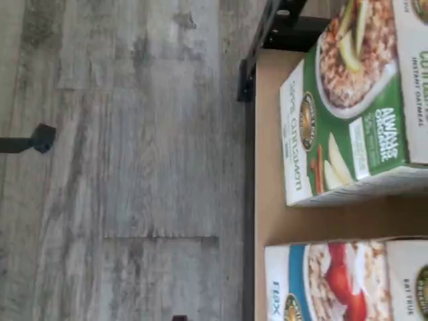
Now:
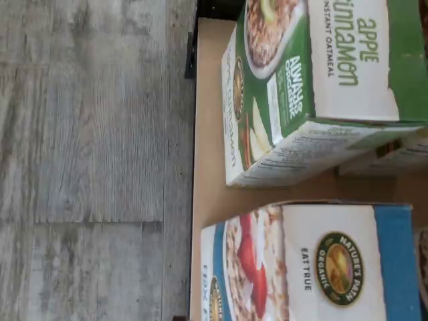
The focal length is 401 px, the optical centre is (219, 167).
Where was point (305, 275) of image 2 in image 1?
[408, 302]
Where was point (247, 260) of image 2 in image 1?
[339, 284]
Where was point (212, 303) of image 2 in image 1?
[287, 318]
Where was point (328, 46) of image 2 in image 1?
[418, 99]
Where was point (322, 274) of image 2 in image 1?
[422, 301]
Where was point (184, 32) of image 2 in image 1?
[235, 58]
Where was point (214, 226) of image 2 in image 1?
[287, 247]
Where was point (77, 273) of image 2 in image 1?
[143, 284]
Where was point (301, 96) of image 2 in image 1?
[395, 143]
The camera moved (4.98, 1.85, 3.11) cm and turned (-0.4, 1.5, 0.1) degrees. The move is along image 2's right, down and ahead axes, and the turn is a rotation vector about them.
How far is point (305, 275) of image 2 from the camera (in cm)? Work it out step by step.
In image 1: (408, 302)
Lens distortion: small
Without the rotation = (408, 302) rotated by (0.4, -1.5, -0.1) degrees = (395, 297)
Disparity in x = 395 - 305 = 90 px
Pixels from centre = 395 - 219 = 176 px
Depth = (focal length × move right - pixels from centre × move ahead) / disparity = (401 × 4.98 - 176 × 3.11) / 90 = (1996.98 - 547.36) / 90 = 1449.62 / 90 = 16.1 cm
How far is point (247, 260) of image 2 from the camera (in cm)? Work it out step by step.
In image 1: (339, 284)
Lens distortion: small
Without the rotation = (339, 284) rotated by (0.4, -1.5, -0.1) degrees = (328, 280)
Disparity in x = 328 - 247 = 81 px
Pixels from centre = 328 - 219 = 109 px
Depth = (focal length × move right - pixels from centre × move ahead) / disparity = (401 × 4.98 - 109 × 3.11) / 81 = (1996.98 - 338.99) / 81 = 1657.99 / 81 = 20.5 cm
